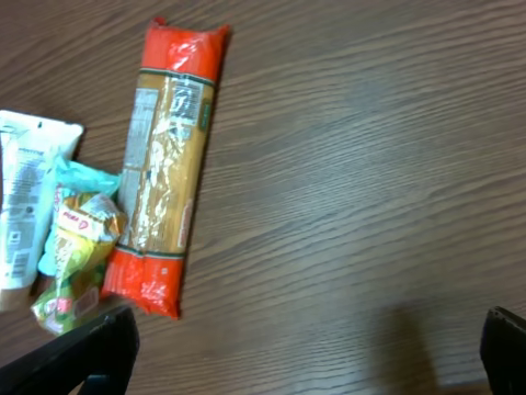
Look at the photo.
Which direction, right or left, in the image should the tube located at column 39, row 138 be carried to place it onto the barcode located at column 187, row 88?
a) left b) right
b

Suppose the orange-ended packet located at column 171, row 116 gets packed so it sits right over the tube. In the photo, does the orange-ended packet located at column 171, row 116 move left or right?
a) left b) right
a

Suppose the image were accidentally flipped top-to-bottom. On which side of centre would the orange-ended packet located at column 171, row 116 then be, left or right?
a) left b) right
a

